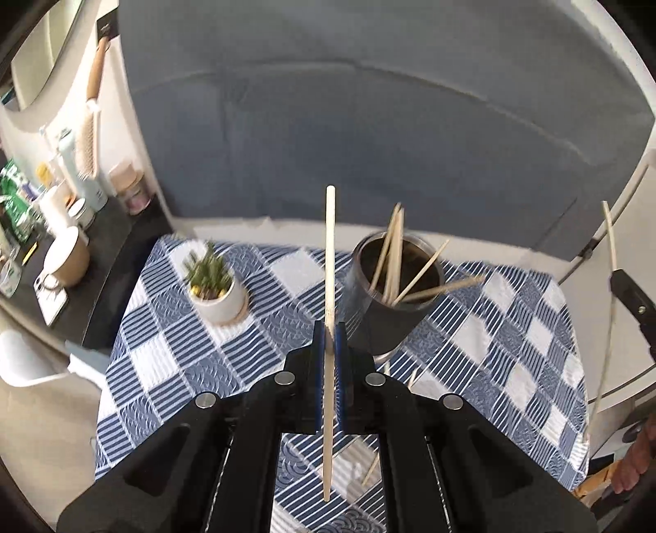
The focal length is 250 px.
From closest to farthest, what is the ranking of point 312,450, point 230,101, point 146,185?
point 312,450 → point 230,101 → point 146,185

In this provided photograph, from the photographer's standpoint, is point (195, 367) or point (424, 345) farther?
point (424, 345)

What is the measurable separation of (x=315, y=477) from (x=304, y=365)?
288 mm

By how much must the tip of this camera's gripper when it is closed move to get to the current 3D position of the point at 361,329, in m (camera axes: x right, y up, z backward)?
(0.041, -0.040, -0.162)

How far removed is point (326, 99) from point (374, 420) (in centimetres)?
36.9

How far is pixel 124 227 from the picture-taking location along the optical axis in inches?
14.97

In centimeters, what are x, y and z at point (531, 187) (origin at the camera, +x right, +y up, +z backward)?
(42.6, 16.5, -37.6)

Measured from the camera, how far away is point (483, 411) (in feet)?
0.994

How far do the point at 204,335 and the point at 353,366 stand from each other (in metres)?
0.338

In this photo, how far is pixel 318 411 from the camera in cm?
6.8

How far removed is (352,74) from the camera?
26.7 centimetres

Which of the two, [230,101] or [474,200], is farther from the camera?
[474,200]

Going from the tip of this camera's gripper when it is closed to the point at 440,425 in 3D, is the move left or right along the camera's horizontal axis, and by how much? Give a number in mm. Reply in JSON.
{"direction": "right", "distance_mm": 33}

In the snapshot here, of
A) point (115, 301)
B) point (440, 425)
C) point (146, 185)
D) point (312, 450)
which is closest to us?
point (440, 425)

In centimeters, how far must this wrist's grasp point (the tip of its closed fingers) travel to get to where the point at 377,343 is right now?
20.1

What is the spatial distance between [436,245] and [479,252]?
11.5 cm

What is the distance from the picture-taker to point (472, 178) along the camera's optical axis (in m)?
0.388

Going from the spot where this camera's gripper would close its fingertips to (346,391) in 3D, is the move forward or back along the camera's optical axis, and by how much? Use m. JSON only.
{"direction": "back", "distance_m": 0.057}

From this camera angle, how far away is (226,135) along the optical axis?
0.348 meters

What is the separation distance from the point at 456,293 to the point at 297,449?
1.264 ft

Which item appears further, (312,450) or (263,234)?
(263,234)

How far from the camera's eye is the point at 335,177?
416mm

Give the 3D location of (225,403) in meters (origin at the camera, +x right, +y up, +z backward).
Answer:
(-0.031, -0.042, -0.065)

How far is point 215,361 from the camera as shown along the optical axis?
330 mm

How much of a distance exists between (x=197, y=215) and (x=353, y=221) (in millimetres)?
339

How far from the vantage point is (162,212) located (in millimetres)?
474

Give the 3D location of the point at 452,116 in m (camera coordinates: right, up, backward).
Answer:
(0.190, 0.230, -0.301)
